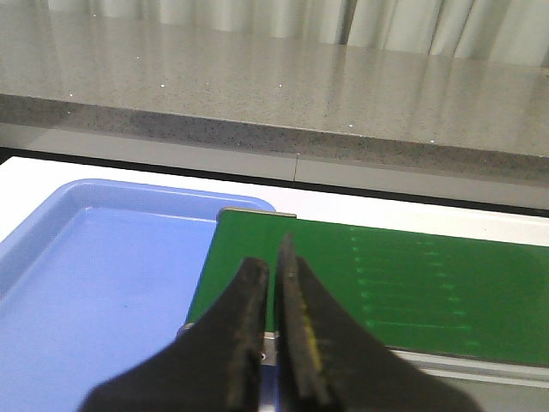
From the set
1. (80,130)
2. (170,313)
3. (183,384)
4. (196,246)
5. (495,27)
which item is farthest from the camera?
(495,27)

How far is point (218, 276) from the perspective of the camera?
346mm

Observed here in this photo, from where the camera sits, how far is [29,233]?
0.43 m

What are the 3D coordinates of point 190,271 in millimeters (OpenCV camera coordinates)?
(-88, 89, 441)

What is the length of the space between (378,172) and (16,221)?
458 mm

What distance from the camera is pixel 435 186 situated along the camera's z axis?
0.60 m

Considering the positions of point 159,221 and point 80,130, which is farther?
point 80,130

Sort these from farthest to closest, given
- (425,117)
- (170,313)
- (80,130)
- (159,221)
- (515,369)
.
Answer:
1. (425,117)
2. (80,130)
3. (159,221)
4. (170,313)
5. (515,369)

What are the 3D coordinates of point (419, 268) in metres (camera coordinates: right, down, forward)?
(0.128, 0.072, 0.377)

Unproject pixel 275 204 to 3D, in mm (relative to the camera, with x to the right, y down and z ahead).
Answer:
(1, 24, 569)

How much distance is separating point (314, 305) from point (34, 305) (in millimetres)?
384

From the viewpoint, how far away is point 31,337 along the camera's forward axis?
1.165 feet

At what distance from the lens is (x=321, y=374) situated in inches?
2.43

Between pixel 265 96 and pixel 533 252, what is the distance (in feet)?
1.39

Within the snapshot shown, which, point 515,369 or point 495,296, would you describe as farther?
point 495,296

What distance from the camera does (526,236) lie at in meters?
0.56

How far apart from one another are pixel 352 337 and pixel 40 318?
38.2 cm

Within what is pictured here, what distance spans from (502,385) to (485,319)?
0.05 m

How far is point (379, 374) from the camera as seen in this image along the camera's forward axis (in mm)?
62

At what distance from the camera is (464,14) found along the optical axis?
1.03 metres

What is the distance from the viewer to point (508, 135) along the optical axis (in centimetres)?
63.0

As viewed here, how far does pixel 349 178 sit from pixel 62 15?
0.87m

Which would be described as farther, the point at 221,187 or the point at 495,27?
the point at 495,27
